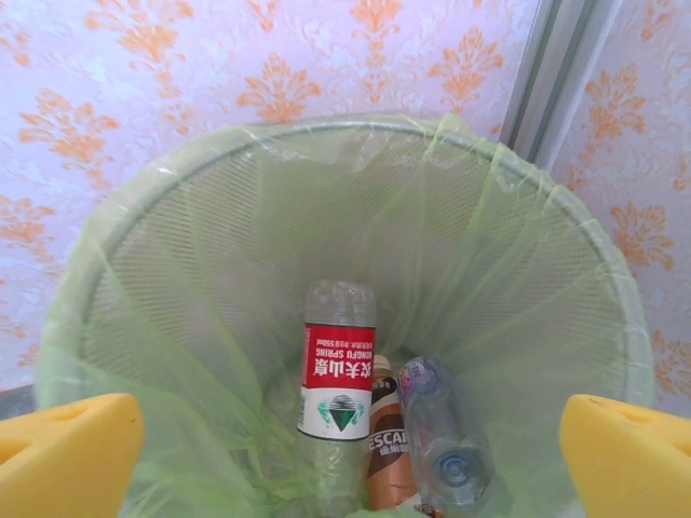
Query: I want to know how far the bottle at (341,308) is from the camera.
(A) 719 millimeters
(B) 359 millimeters
Result: B
Query: To center the gripper on the bin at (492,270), go left or right?
(A) left
(B) right
Result: B
Query: The bin is how far from the camera?
(A) 38 millimeters
(B) 76 millimeters
(C) 151 millimeters
(D) 300 millimeters
Result: D
